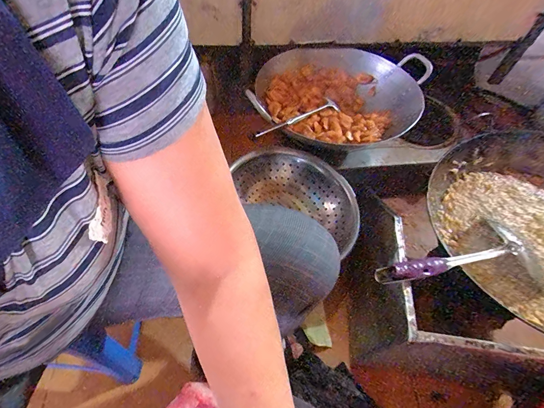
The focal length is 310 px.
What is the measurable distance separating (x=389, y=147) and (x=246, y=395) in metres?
0.92

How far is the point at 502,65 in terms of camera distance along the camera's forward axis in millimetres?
1213

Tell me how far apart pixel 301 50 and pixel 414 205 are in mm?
573

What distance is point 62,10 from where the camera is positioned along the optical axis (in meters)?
0.12

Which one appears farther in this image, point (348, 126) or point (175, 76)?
point (348, 126)

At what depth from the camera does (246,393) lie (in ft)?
0.83

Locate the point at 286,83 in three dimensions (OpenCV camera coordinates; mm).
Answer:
(42, -396, 1026)

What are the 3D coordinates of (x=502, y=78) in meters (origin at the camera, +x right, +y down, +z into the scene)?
(0.868, -0.480, 1.297)

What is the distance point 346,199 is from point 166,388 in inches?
24.14

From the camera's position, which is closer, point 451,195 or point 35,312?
point 35,312

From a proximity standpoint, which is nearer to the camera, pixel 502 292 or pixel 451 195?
pixel 502 292

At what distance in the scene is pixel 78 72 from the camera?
141 mm

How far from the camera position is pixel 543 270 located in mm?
675

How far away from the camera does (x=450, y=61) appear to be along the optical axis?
966 mm

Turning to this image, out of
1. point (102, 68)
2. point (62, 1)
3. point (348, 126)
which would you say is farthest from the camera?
point (348, 126)

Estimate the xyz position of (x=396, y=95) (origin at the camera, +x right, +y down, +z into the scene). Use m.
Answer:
(0.377, -0.336, 1.012)

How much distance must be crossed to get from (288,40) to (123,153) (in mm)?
931

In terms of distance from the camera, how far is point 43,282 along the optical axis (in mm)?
172

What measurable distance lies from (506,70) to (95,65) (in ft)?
4.92

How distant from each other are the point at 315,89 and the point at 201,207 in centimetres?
86.9

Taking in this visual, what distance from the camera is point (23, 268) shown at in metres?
0.16

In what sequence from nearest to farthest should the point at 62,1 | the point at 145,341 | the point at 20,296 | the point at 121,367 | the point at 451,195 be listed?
the point at 62,1, the point at 20,296, the point at 121,367, the point at 145,341, the point at 451,195

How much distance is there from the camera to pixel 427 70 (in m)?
0.97
